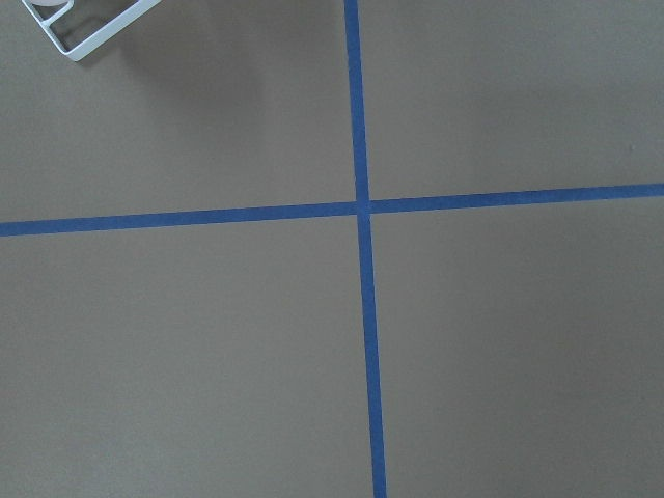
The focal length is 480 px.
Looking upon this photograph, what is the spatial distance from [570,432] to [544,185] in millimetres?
191

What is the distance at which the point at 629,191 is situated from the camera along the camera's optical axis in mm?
364

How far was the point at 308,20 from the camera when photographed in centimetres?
35.5

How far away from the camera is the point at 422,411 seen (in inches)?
14.52

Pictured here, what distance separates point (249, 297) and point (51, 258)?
150 mm

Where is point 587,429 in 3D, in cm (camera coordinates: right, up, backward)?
(19.7, -13.7, -37.1)

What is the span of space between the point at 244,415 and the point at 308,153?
0.670 ft

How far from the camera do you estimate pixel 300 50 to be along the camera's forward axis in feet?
1.17

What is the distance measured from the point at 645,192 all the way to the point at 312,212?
0.828ft

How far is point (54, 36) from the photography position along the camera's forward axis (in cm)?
34.5

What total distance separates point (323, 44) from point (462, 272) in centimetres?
19.9

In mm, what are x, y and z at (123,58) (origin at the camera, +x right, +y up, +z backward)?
(-153, 142, -354)

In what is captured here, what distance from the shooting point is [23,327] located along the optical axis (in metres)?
0.36

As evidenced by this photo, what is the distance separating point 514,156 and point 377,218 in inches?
4.43

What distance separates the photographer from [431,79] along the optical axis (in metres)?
0.36

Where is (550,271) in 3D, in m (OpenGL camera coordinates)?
(0.165, -0.015, -0.366)

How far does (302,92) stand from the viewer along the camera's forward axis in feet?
1.17

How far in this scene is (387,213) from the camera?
36.2 centimetres
